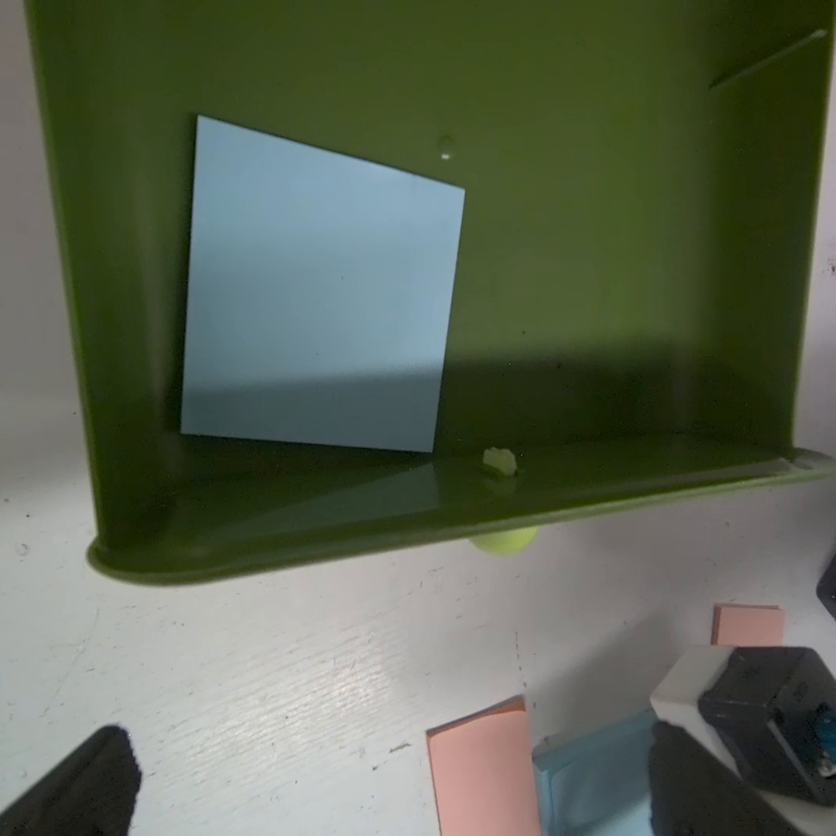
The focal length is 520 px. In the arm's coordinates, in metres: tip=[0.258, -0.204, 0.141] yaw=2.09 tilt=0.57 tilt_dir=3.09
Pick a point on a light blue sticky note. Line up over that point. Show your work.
Light blue sticky note: at (322, 234)
Going straight down, the gripper lands at: (301, 587)
Gap right in the image ~ -0.004 m
Gap up in the image ~ 0.110 m
Image right, in the arm's axes = (cos(yaw), sin(yaw)) = (cos(2.09), sin(2.09)) = (-0.496, 0.868)
Image up, in the arm's axes = (-sin(yaw), cos(yaw)) = (-0.868, -0.496)
Move = gap right * image right + gap up * image up = -0.004 * (-0.496, 0.868) + 0.110 * (-0.868, -0.496) = (-0.093, -0.058) m
New position = tip + move = (0.258, -0.204) + (-0.093, -0.058) = (0.165, -0.262) m
Length of the move = sqrt((-0.093)**2 + (-0.058)**2) = 0.110 m
Lined up before moving (within 0.02 m)? 0.110 >= 0.02, so no
